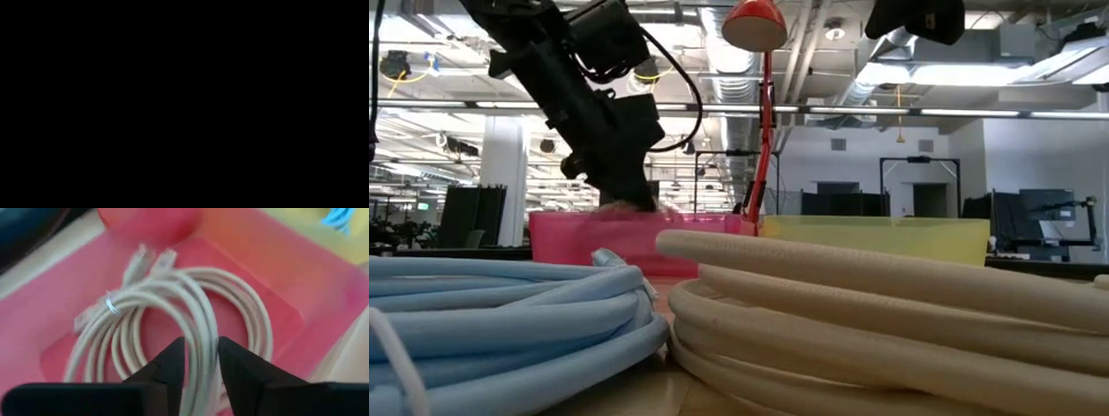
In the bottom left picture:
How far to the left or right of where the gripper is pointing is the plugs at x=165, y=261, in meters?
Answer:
Just about 0.033 m left.
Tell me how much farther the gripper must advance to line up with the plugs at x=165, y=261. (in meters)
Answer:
That'd be 0.120 m.
